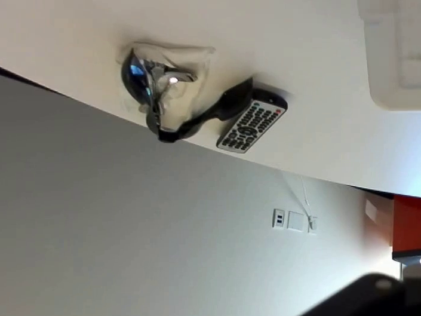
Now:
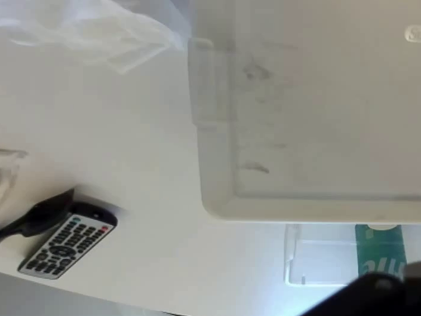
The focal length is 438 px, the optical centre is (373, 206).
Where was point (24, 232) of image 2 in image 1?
[219, 116]
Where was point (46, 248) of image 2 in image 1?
[235, 128]
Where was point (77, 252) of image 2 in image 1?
[258, 132]
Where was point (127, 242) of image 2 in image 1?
[295, 122]
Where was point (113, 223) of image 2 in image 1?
[284, 106]
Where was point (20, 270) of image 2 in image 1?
[218, 146]
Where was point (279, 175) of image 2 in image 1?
out of view
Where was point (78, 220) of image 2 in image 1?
[258, 105]
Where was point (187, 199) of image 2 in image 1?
[345, 83]
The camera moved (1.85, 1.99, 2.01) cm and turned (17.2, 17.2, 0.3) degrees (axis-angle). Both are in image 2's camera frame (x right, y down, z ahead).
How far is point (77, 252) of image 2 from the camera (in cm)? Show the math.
Same point in image 1: (258, 132)
Lens distortion: small
Without the rotation = (258, 132) rotated by (-17.2, -17.2, -0.3) degrees = (101, 266)
Disparity in x = 101 - 77 = 24 px
Pixels from centre = 101 - 373 = -272 px
Depth = (focal length * move right - pixels from centre * move ahead) / disparity = (438 * 1.85 - (-272) * 2.01) / 24 = (810.3 - (-546.72)) / 24 = 1357.02 / 24 = 56.5 cm
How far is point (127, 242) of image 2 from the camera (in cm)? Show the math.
Same point in image 1: (295, 122)
Lens distortion: small
Without the rotation = (295, 122) rotated by (-17.2, -17.2, -0.3) degrees = (148, 255)
Disparity in x = 148 - 127 = 21 px
Pixels from centre = 148 - 373 = -225 px
Depth = (focal length * move right - pixels from centre * move ahead) / disparity = (438 * 1.85 - (-225) * 2.01) / 21 = (810.3 - (-452.25)) / 21 = 1262.55 / 21 = 60.1 cm
